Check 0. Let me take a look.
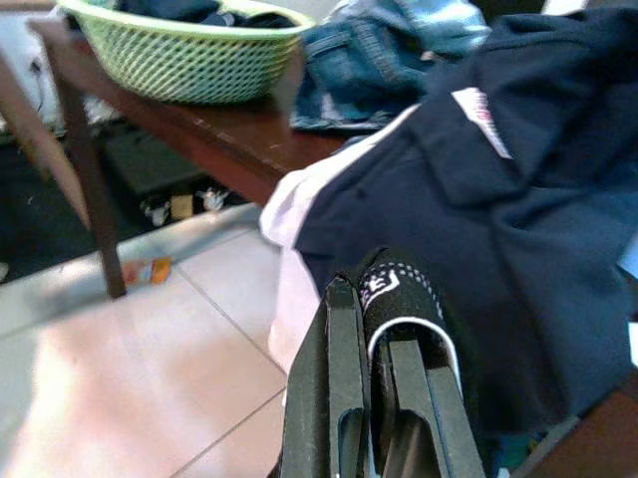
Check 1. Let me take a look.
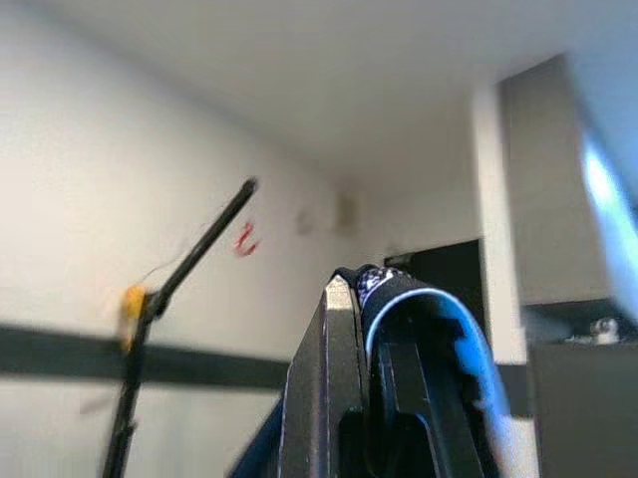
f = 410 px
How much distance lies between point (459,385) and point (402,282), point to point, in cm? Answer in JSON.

{"estimate_cm": 2.1}

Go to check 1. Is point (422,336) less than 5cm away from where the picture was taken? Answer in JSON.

{"estimate": false}

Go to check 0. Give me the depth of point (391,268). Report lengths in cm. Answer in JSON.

{"estimate_cm": 9.5}

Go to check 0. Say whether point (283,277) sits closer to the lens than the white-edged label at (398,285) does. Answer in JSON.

{"estimate": false}

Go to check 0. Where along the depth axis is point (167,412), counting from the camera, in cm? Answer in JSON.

{"estimate_cm": 83.1}

